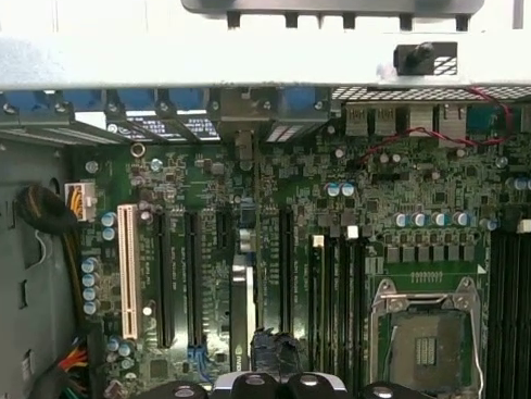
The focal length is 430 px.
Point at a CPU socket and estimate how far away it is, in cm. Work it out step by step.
Position in the image: (428, 346)
Edges: (371, 344), (480, 342)
Apparent span = √((480 − 371)² + (344 − 342)²) = 109 px
True span ≈ 7.6 cm
Distance = focal length × true span / apparent span = 430 × 7.6 / 109 = 30.0 cm
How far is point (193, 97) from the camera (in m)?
0.159
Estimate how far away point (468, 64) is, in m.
0.130
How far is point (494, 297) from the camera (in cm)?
28.8
